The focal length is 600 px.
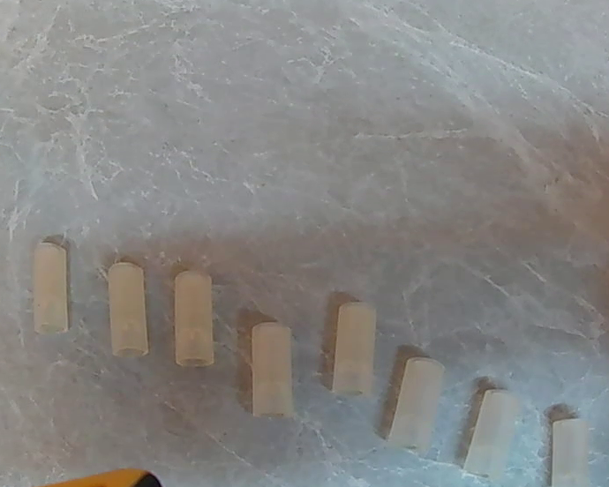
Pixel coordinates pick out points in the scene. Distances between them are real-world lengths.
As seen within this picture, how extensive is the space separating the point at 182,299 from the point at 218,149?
0.076 meters

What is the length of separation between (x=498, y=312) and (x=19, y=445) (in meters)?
0.216

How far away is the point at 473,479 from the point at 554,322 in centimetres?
8.1

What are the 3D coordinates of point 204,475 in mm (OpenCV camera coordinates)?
(-42, 90, 216)

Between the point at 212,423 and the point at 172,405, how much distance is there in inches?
0.69

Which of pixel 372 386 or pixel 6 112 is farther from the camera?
pixel 6 112

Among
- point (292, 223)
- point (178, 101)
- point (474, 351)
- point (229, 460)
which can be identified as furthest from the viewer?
point (178, 101)

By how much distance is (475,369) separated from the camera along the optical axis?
0.239 m

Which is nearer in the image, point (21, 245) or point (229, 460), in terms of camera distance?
point (229, 460)

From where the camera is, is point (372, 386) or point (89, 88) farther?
point (89, 88)

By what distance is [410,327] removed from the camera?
0.246 meters

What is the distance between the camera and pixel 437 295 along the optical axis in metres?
0.253

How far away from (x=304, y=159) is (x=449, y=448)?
145 millimetres

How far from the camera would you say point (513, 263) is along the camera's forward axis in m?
0.261

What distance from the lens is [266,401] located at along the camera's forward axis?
228mm

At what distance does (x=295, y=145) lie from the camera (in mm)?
281

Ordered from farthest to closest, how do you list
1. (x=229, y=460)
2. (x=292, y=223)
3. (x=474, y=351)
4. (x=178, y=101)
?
(x=178, y=101) → (x=292, y=223) → (x=474, y=351) → (x=229, y=460)

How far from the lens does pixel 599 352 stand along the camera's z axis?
0.799 feet

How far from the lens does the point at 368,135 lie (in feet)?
0.937

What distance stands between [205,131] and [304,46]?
0.248 feet

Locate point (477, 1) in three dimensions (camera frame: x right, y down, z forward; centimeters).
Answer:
(10.4, -15.0, 33.5)

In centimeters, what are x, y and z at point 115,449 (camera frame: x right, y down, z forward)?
(-7.8, 8.2, 21.7)

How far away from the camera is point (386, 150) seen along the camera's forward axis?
0.283m
